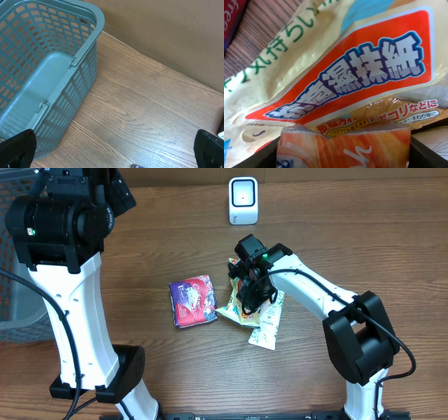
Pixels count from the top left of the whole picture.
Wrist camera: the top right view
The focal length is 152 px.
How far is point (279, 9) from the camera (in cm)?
11.0
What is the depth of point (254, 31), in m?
0.117
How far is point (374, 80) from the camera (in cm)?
8.0
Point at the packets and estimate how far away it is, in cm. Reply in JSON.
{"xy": [352, 70], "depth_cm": 7.4}
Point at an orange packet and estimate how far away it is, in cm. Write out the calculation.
Location: (347, 147)
Endpoints: (278, 144), (409, 144)
Apparent size = 409 - 278 = 131 px
Physical size ≈ 6.3 cm
Distance from the camera = focal length · physical size / apparent size = 152 · 6.3 / 131 = 7.3 cm
